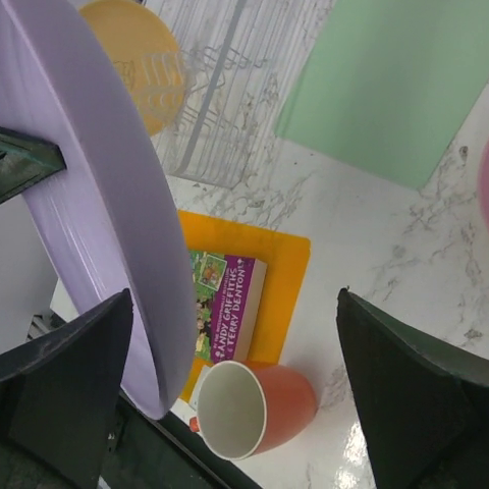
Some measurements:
Where does the orange cup lie, in inches, relative to the point between the gripper's closed fingertips? Use camera axes x right, y down, z forward.
(0.6, 5.5, 9.6)
Relative to the point where the closed fingertips meet, find the position of the book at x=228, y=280 along the camera axes x right, y down, z forward. Give the answer in inches.
(-0.4, 0.8, 12.9)
